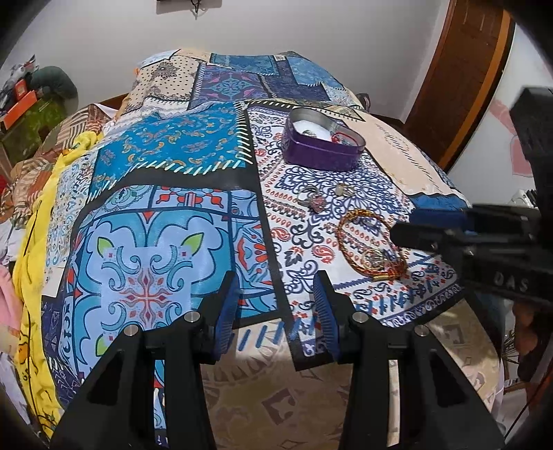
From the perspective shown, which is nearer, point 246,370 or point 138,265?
point 246,370

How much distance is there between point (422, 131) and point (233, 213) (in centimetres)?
214.7

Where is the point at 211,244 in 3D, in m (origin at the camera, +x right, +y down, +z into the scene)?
(-0.047, 0.015, 0.145)

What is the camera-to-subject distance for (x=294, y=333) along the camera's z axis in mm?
109

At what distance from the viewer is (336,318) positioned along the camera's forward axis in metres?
0.077

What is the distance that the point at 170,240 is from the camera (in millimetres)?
138

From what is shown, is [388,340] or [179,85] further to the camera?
[179,85]

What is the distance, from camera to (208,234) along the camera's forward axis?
14.8 centimetres

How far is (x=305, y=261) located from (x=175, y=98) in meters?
0.507

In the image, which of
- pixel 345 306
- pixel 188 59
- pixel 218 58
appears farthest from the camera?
pixel 218 58

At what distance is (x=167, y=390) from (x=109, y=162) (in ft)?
0.867

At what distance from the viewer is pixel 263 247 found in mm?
160

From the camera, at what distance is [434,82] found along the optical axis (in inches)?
47.67

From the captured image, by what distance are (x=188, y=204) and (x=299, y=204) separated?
94 mm

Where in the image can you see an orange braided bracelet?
(369, 242)

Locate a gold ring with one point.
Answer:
(343,189)

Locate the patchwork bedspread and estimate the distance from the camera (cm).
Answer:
[166, 193], 15.6 cm

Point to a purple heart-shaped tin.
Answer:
[323, 142]

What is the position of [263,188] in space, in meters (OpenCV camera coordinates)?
(-0.013, -0.033, 0.202)

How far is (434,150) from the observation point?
142.3 cm

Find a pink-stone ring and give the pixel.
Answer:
(312,200)

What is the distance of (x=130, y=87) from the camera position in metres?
0.973
